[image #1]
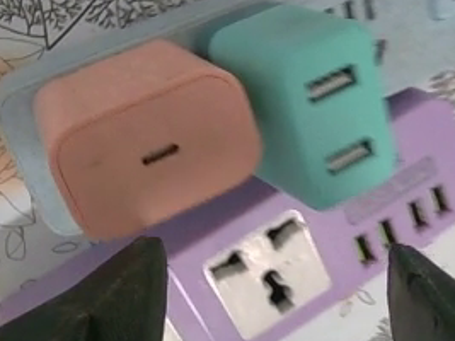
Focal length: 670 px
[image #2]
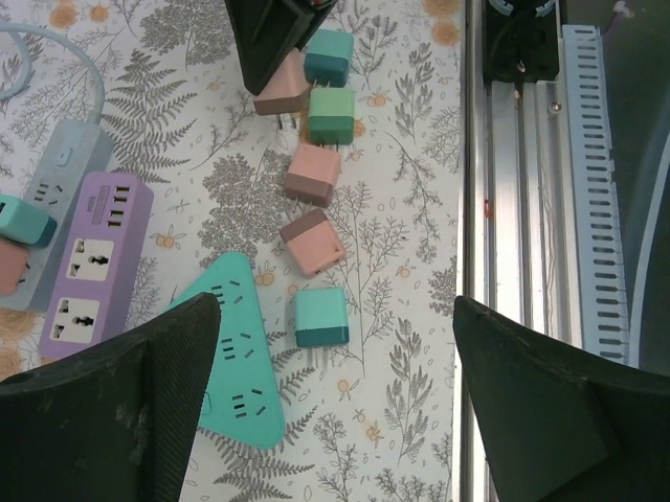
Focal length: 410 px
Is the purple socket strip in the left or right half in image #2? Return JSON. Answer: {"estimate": "left"}
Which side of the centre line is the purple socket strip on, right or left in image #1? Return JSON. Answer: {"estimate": "right"}
